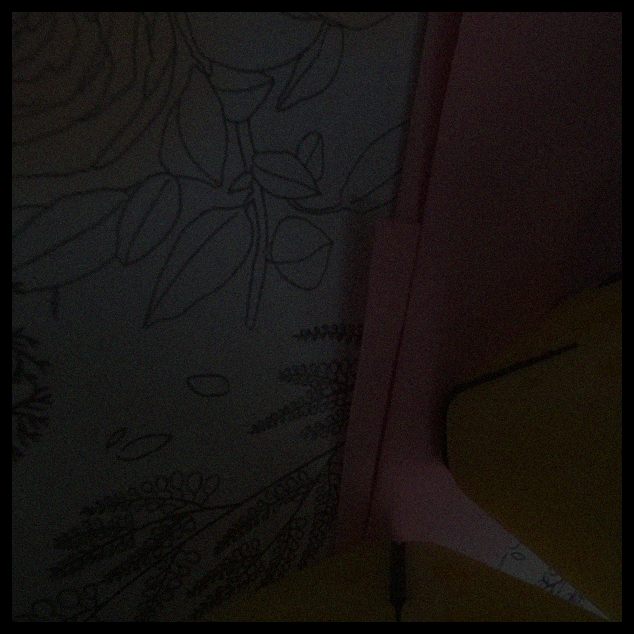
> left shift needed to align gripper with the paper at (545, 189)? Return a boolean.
False
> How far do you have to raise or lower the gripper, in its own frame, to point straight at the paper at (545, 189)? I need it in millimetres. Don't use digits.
Up: fifty-four millimetres.
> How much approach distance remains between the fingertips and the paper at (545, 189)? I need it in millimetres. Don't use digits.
Thirty-three millimetres.
